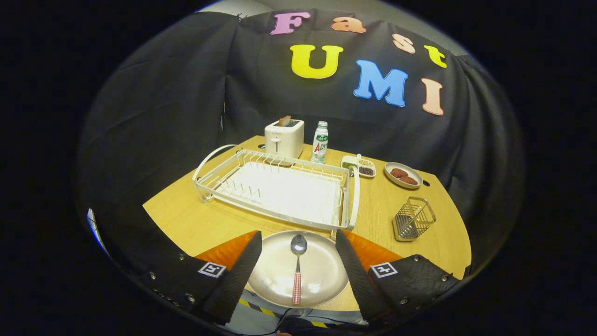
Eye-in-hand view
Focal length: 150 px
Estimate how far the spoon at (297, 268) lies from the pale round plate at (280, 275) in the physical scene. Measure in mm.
My estimate is 37 mm.
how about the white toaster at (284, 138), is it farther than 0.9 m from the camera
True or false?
False
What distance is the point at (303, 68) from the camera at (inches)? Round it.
Maybe 28 in.
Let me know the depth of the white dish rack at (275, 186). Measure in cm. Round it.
Depth: 46 cm.
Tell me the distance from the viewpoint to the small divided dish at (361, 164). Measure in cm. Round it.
Somewhere near 66 cm.
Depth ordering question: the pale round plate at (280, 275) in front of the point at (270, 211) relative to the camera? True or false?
True
